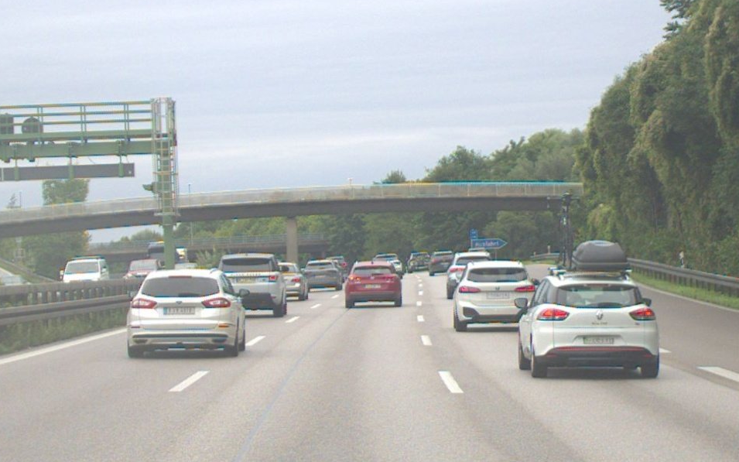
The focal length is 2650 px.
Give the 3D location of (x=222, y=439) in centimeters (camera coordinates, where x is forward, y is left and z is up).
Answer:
(2288, 127, -180)

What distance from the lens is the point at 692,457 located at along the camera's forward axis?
21209 mm

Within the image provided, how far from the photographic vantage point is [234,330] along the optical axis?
41.9m

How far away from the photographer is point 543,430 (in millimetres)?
24289

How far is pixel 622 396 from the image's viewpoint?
98.9ft

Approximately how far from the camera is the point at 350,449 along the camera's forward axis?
21.9 m

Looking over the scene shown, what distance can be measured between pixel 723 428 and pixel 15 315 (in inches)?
977

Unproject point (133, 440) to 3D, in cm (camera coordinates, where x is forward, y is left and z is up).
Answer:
(2271, 203, -179)

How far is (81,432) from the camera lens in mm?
23646

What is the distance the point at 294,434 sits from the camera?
23511 millimetres

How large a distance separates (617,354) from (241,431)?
10993 mm

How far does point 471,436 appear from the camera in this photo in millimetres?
23540

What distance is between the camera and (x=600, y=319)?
34259mm

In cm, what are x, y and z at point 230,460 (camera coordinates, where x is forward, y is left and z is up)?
(2069, 108, -178)
